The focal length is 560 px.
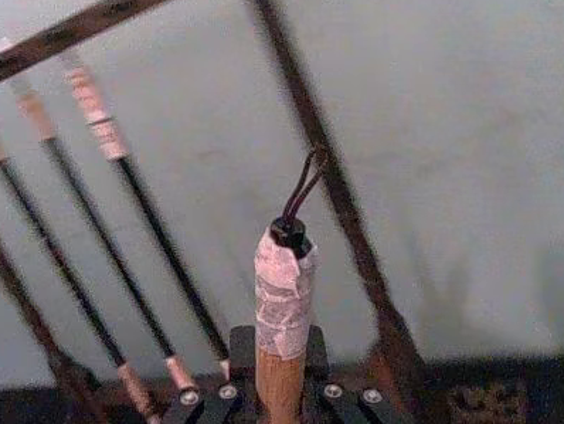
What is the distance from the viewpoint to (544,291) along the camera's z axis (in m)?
0.406

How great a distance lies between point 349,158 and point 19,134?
299 mm

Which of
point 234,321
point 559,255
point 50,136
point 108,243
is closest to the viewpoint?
point 50,136

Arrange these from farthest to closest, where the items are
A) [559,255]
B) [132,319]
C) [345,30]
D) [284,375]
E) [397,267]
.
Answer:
[132,319]
[397,267]
[559,255]
[345,30]
[284,375]

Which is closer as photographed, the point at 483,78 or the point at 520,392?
the point at 483,78

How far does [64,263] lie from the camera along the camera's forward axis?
1.126 ft

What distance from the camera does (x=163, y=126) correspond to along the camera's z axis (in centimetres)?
43.3

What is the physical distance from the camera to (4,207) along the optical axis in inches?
21.42

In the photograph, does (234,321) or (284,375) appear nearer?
(284,375)

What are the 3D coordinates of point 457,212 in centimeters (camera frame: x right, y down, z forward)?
(12.1, -0.1, 39.5)

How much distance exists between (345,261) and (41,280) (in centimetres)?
33.5

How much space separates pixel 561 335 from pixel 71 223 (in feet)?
1.385

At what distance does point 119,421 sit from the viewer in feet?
1.410

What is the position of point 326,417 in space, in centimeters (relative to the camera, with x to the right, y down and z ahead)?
(1.1, 5.0, 14.1)

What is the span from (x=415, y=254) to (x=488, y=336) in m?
0.088

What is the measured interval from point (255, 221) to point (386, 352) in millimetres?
179

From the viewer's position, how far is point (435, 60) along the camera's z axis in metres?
0.344

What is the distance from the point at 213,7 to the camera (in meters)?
0.368

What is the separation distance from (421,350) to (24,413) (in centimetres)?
45.7

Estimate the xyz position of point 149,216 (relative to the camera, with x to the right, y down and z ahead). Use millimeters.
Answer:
(-71, 2, 298)

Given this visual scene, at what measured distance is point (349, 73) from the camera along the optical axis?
0.364 metres

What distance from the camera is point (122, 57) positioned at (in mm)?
411
